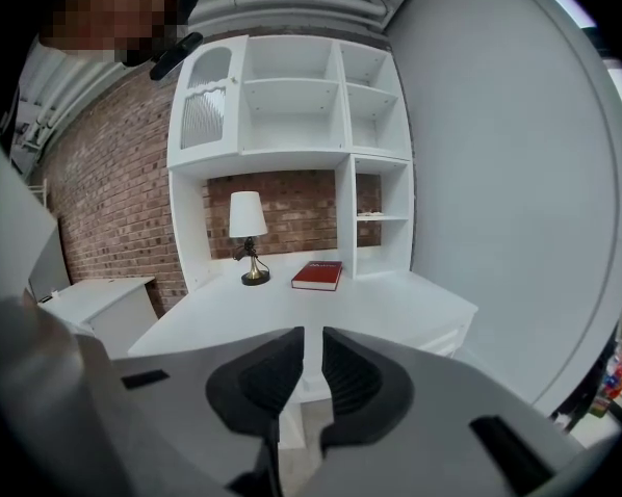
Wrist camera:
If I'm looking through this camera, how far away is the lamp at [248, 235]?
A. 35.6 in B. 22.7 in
B. 22.7 in
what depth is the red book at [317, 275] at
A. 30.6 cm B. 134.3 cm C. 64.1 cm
C. 64.1 cm
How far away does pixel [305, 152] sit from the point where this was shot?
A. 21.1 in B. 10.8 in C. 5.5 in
A. 21.1 in
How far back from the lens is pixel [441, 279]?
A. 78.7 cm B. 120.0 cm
A. 78.7 cm
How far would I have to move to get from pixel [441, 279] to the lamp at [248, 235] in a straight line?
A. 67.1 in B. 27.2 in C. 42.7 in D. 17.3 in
C. 42.7 in
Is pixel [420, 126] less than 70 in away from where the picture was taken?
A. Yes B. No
A. Yes
